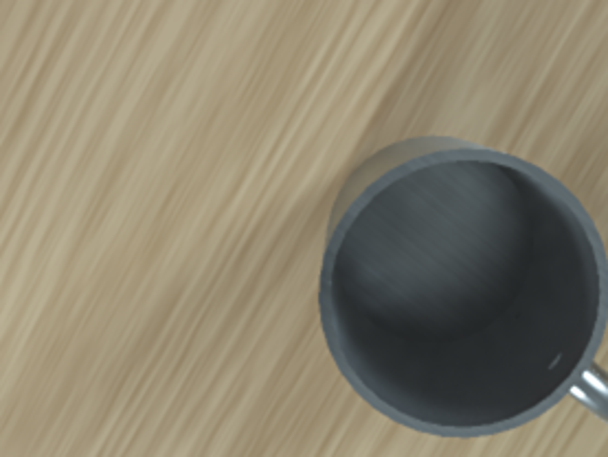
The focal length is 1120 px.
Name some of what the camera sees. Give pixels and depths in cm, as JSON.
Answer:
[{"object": "mug", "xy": [466, 291], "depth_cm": 39.9}]

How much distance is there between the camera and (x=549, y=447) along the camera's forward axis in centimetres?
40.8

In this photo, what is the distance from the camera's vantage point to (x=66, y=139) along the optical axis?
402mm

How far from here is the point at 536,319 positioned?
1.167 feet

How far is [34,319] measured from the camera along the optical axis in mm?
410

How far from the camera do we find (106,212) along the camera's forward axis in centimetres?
40.4
